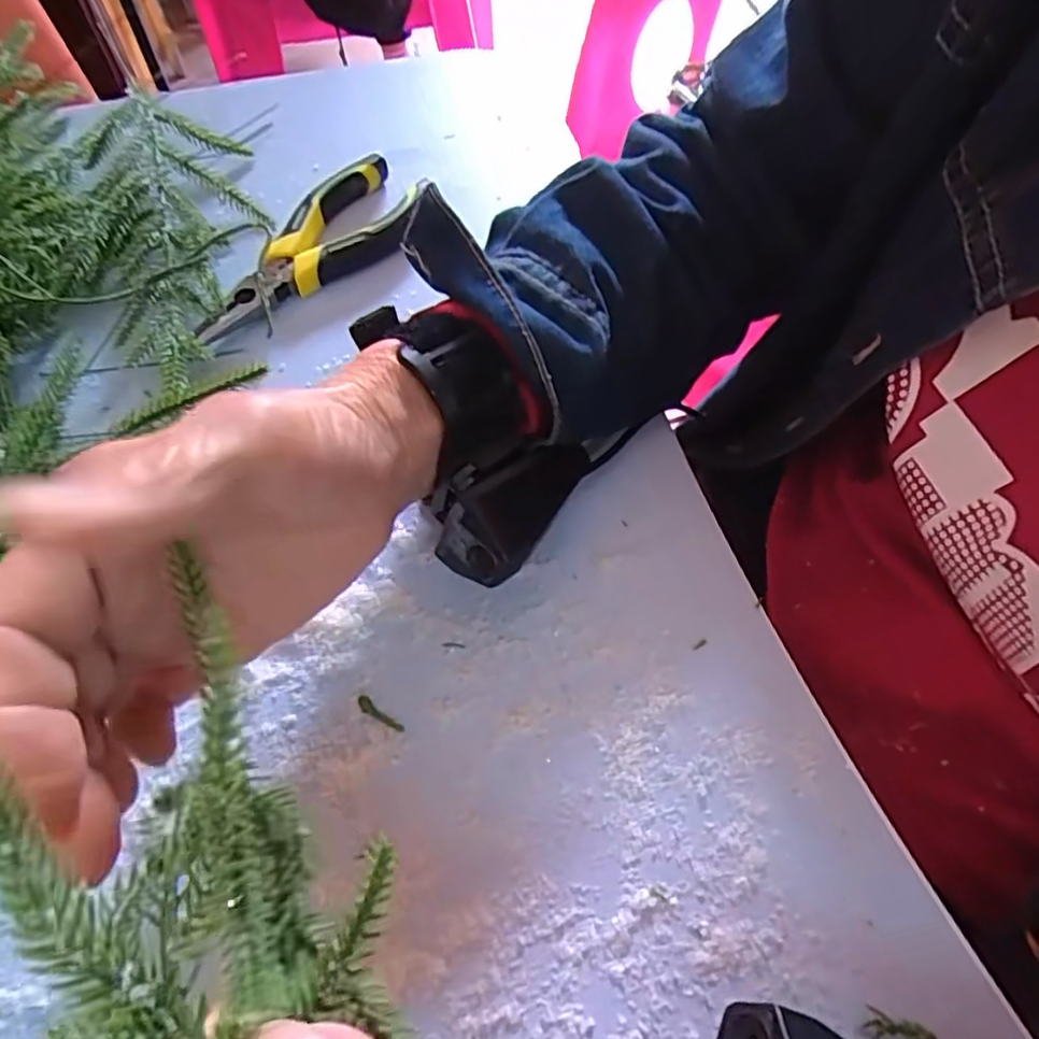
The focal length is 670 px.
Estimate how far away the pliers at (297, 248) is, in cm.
34.1
